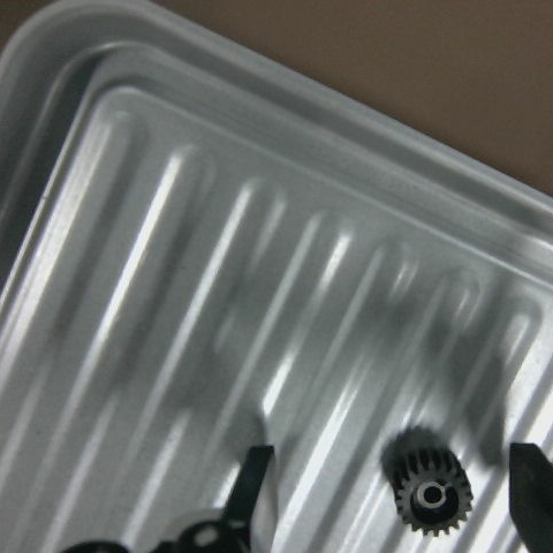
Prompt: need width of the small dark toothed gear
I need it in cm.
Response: 2.1 centimetres

